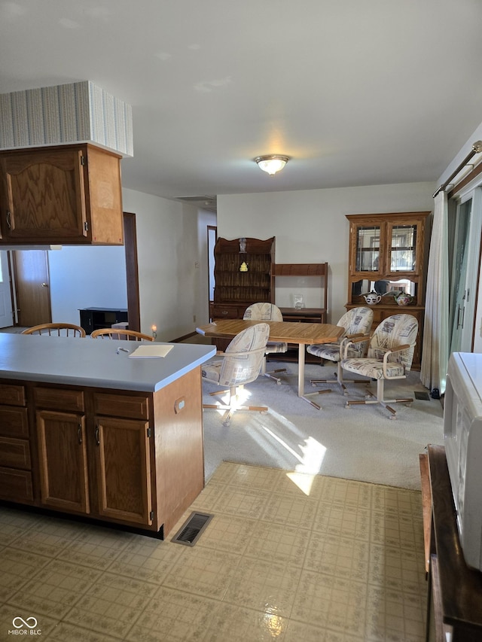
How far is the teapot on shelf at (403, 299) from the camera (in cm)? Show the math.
Edge pixels: (394, 298), (412, 298)
True size ≈ 23.8 cm
Apparent size = 412 - 394 = 18 px
Focal length ≈ 430 px
Distance = focal length × true size / apparent size = 430 × 23.8 / 18 = 568.6 cm
